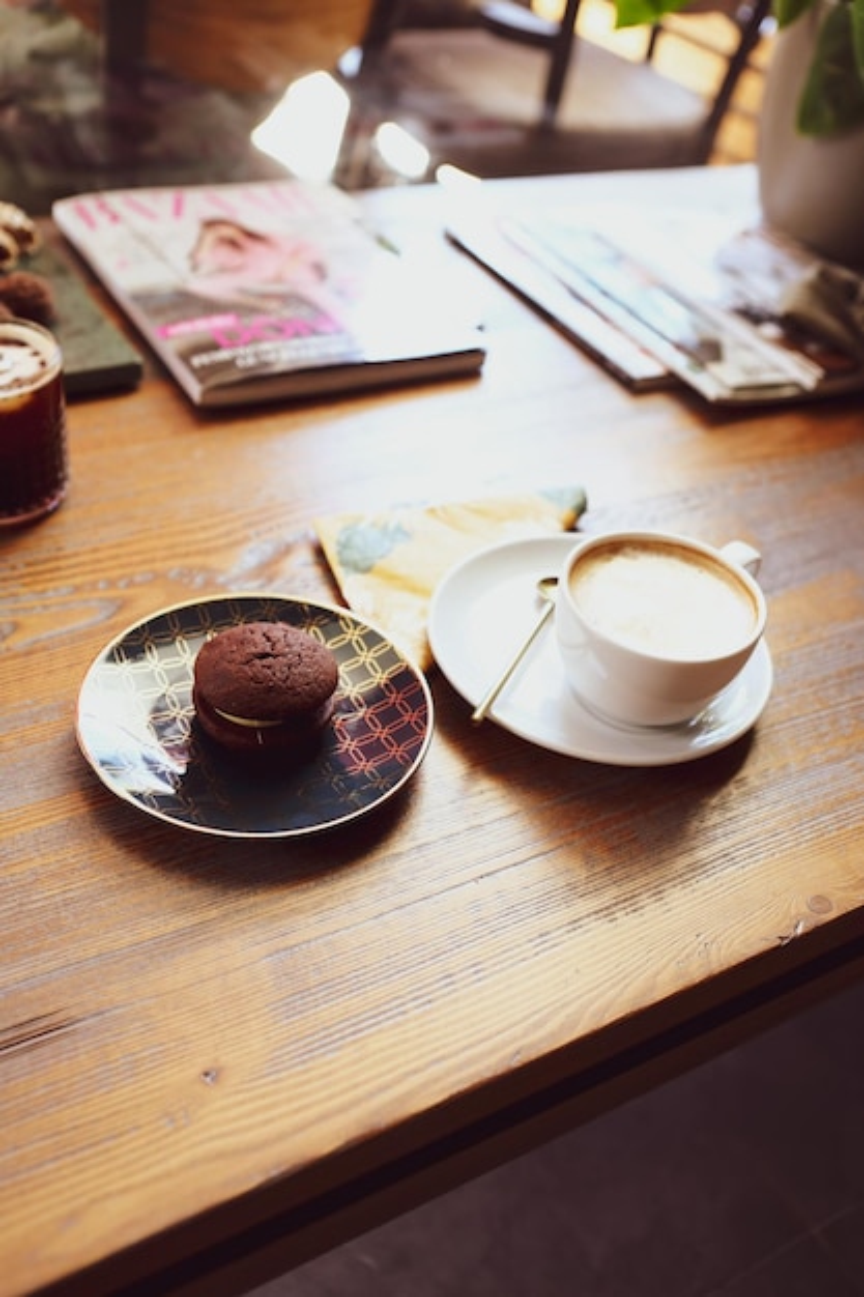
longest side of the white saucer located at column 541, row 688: 15.4 centimeters.
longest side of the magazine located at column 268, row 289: 26.7 centimeters.
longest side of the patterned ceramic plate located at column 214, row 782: 15.4 centimeters.
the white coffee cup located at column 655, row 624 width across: 9.3 centimeters.
